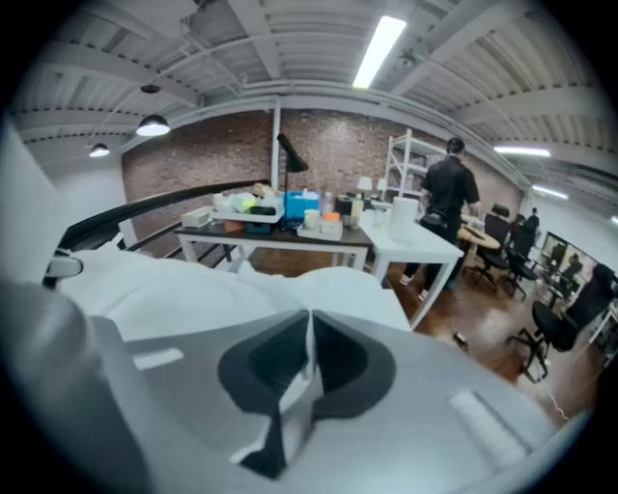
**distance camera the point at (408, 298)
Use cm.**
About 131.2 centimetres from the camera.

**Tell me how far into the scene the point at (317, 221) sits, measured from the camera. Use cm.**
The point at (317, 221) sits about 80.9 centimetres away.

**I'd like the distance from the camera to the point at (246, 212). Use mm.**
Close to 734 millimetres.

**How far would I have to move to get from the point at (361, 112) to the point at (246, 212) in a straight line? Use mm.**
~2889 millimetres

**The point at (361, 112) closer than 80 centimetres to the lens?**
no

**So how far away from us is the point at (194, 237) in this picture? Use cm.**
Depth: 74.7 centimetres.

